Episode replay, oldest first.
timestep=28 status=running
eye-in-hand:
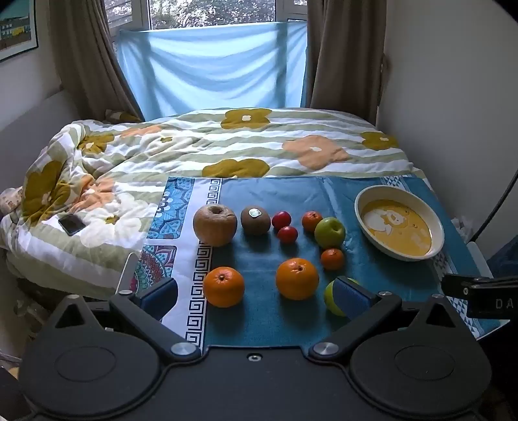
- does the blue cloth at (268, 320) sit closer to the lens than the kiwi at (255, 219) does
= Yes.
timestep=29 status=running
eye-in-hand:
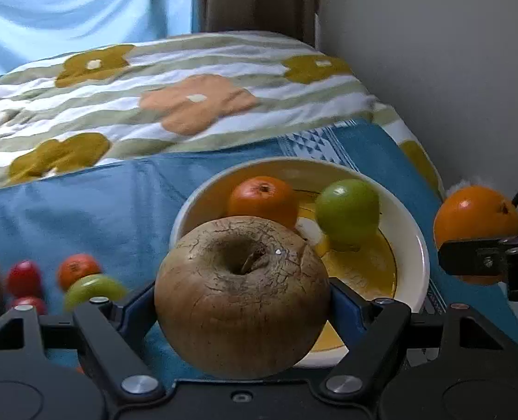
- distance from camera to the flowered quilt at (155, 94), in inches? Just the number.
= 33.1
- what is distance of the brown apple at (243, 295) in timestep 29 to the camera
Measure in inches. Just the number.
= 4.4
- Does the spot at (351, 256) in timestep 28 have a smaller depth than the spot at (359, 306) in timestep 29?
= No.
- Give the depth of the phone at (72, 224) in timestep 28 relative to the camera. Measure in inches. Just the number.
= 28.0
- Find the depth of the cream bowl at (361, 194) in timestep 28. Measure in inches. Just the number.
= 17.6
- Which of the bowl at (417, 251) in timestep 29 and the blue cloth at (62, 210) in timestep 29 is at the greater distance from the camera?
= blue cloth
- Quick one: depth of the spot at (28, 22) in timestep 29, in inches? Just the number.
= 42.9
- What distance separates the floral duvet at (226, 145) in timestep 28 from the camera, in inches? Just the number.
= 41.4
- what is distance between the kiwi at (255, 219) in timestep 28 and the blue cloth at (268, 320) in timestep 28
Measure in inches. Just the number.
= 6.5
